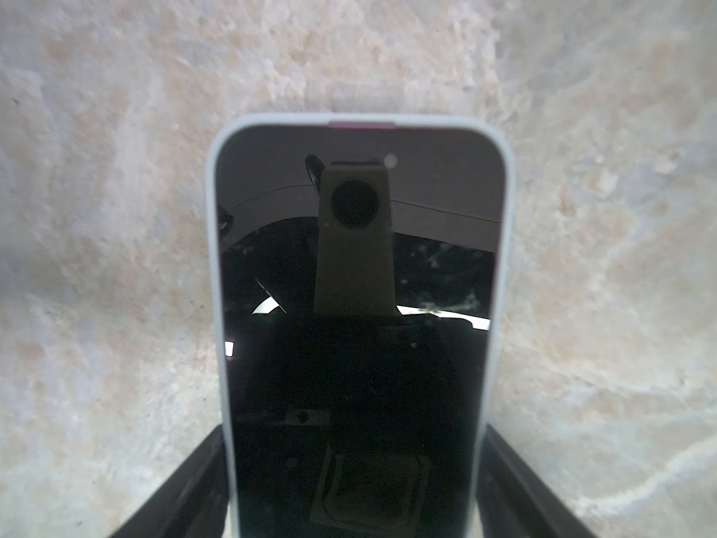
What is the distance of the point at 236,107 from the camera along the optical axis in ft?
0.26

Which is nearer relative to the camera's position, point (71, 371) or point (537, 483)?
point (537, 483)

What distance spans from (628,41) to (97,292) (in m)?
0.16

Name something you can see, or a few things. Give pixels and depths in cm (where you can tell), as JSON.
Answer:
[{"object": "dark-screened phone", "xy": [353, 288]}, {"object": "table", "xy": [84, 232], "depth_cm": 8.4}, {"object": "pale mint phone case", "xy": [215, 280], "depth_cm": 8.7}]

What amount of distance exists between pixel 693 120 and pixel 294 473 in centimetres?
14.4

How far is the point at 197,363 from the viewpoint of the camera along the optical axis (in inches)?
3.61

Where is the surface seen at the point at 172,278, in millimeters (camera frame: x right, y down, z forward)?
(-54, 2, 87)

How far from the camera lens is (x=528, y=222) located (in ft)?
0.28

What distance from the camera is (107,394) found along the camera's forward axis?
9.3cm

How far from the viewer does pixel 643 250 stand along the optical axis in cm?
8.9

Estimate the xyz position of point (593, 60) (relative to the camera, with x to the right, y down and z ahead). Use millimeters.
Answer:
(61, -50, 79)

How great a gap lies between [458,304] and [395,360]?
24 millimetres

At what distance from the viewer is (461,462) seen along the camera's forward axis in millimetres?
92

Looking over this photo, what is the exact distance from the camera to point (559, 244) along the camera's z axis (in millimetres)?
88

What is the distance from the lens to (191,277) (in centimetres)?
8.7

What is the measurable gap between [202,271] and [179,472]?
4.8 cm

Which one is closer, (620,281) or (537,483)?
(537,483)
